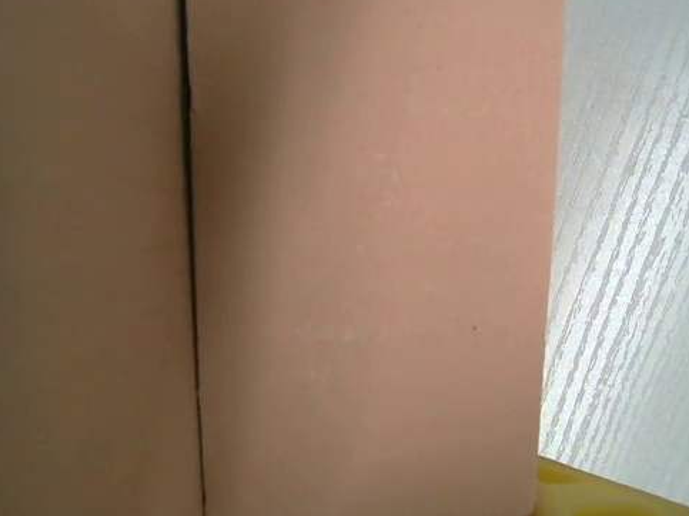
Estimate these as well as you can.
<question>need distance pixel 375,167 to pixel 418,322
Give it in mm. Leave out the unit.</question>
<answer>18</answer>
<question>What's the straight distance from pixel 370,351 over to pixel 267,109? Give it in mm. Leave out the unit.</question>
<answer>28</answer>
<question>How far is pixel 267,109 from where the picture was taken? Give it in mm. Leave out the unit.</question>
<answer>59</answer>
<question>So how far away from us is pixel 638,158 in this picture? Give it in mm. Leave out the unit.</question>
<answer>159</answer>
<question>how much further back is pixel 609,392 compared to pixel 370,351
Give it in mm. Leave out the unit.</question>
<answer>104</answer>
<question>Give me the direct distance from pixel 609,392 to pixel 638,158. Give it in mm. Leave out the unit.</question>
<answer>70</answer>
<question>is pixel 256,508 closer than 80 mm to the camera</question>
<answer>Yes</answer>
